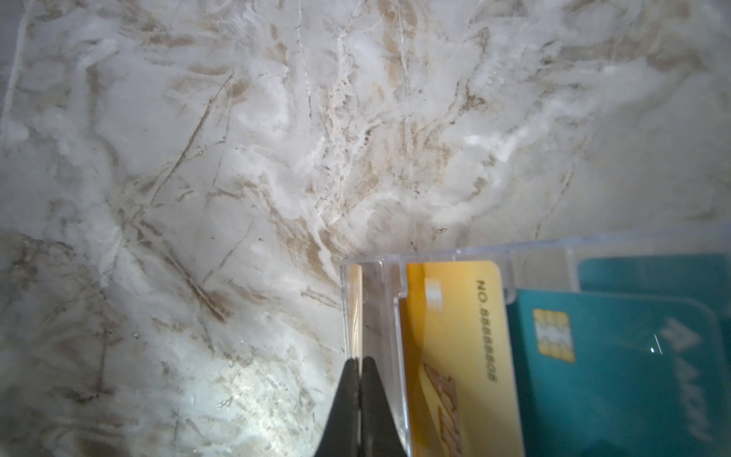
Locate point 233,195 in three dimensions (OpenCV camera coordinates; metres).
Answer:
(-0.076, -0.017, 0.152)

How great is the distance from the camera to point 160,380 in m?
0.144

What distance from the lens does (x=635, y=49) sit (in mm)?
141

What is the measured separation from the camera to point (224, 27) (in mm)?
164

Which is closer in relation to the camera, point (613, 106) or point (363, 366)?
point (363, 366)

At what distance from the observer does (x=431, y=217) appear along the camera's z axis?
14.1cm

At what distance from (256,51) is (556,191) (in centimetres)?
19.1

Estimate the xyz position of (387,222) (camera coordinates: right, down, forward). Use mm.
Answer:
(14, -2, 142)

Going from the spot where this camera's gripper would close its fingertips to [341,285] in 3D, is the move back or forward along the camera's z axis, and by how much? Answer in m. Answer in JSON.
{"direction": "forward", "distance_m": 0.047}

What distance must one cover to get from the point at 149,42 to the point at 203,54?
1.57 inches

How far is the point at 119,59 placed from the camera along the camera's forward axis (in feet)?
0.552

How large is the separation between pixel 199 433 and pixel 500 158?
21.7cm

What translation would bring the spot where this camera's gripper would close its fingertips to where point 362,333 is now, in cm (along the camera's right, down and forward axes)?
(0.2, 0.3, 4.3)

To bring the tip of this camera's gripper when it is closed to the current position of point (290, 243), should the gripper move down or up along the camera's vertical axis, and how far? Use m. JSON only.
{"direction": "up", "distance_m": 0.041}

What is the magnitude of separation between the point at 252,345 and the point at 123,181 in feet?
0.412

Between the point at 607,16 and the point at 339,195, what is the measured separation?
0.583 feet

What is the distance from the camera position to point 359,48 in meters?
0.154

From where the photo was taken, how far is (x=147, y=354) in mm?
146

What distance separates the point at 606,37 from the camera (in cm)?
14.3

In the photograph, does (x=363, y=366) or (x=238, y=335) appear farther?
(x=238, y=335)

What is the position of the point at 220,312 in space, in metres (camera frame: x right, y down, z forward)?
(-0.080, 0.045, 0.145)

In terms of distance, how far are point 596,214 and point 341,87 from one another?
15.4cm

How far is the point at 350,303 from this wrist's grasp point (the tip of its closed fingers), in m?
0.047

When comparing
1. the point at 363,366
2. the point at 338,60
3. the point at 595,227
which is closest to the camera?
the point at 363,366

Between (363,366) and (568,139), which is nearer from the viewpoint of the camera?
(363,366)

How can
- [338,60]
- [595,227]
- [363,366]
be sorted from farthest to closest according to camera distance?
[338,60] → [595,227] → [363,366]

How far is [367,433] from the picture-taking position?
6.2 cm
